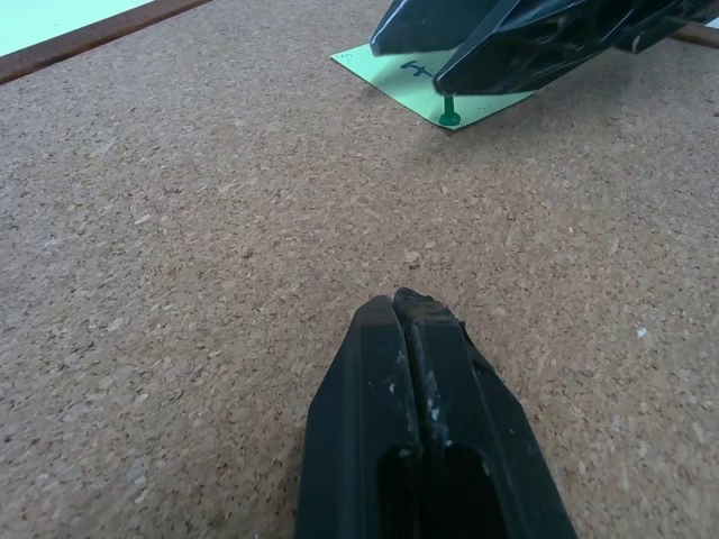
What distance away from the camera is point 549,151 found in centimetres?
15.2

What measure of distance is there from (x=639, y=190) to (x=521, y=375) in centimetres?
8.4

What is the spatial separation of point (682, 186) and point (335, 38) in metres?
0.157

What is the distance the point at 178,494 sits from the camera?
8.2cm

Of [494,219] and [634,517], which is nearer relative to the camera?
[634,517]

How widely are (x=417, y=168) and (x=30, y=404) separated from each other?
12.0cm

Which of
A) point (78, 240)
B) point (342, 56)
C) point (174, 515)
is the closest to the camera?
point (174, 515)

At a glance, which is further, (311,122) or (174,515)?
(311,122)

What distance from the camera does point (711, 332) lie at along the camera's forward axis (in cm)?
10.6

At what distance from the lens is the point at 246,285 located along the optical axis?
0.370 ft

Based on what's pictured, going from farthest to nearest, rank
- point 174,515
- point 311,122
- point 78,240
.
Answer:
point 311,122 > point 78,240 > point 174,515

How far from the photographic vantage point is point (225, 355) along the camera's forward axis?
100 millimetres

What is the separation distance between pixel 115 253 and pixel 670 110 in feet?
0.668

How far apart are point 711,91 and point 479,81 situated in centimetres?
11.2

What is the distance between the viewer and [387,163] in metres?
0.146

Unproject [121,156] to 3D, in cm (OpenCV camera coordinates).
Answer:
(-7.9, -3.9, 14.6)

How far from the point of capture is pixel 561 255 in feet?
0.396

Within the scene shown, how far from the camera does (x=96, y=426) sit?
9.0 centimetres

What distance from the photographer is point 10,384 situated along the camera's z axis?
0.095 metres

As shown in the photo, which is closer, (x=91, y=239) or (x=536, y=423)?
(x=536, y=423)

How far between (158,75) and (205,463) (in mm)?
163

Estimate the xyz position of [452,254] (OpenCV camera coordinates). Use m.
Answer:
(0.025, -0.005, 0.121)

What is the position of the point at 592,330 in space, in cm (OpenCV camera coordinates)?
(5.6, 1.4, 10.6)
